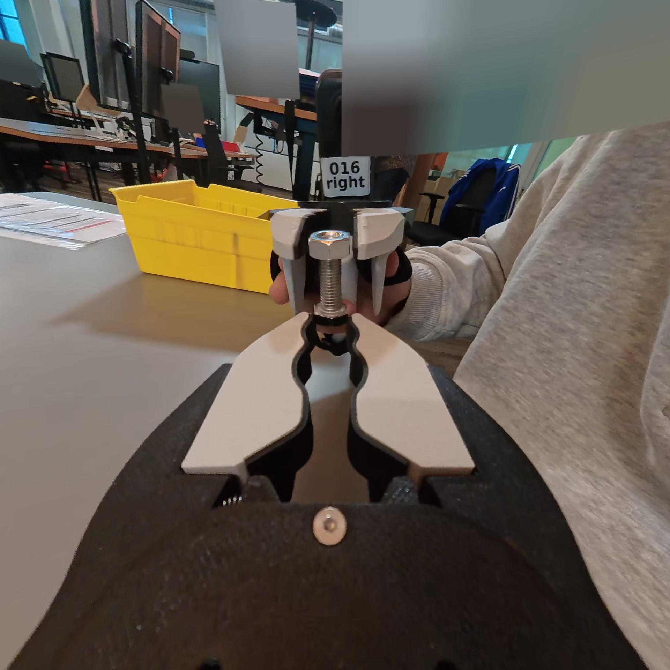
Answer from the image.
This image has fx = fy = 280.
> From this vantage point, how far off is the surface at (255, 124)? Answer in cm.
Roughly 155.1 centimetres.
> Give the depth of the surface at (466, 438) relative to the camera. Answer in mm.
Roughly 70 millimetres.
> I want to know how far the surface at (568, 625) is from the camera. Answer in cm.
Roughly 3.9 centimetres.
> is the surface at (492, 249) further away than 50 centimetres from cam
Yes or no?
No.
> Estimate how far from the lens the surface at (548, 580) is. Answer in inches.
Roughly 1.8 inches.
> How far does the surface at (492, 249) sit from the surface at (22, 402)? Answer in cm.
Roughly 45.9 centimetres.
